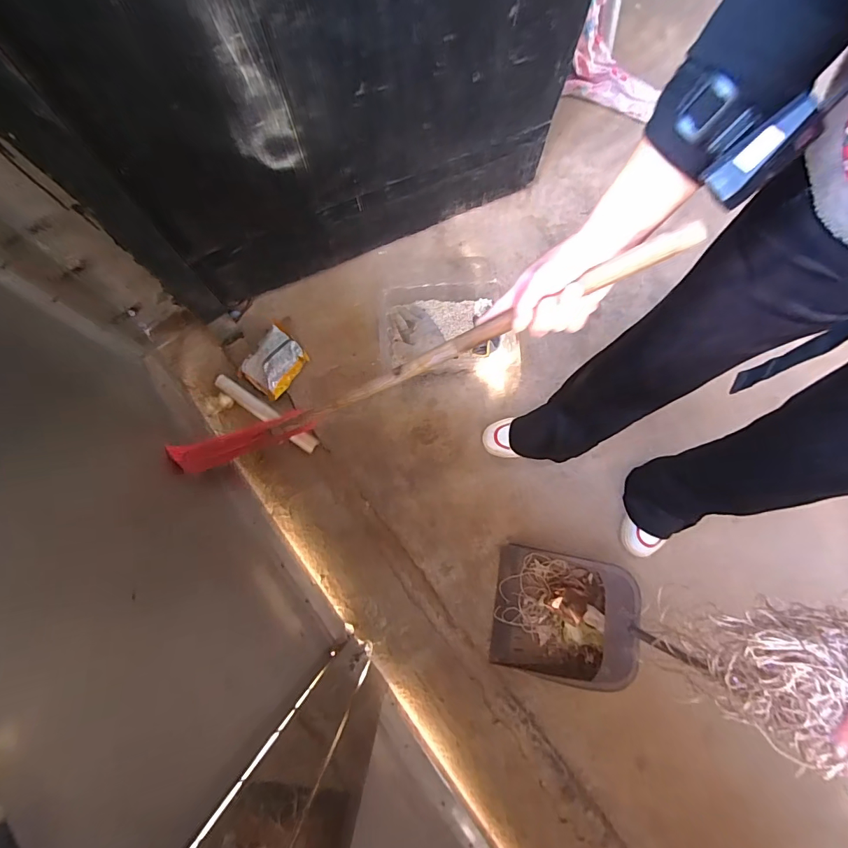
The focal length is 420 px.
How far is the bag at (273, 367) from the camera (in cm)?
109.0
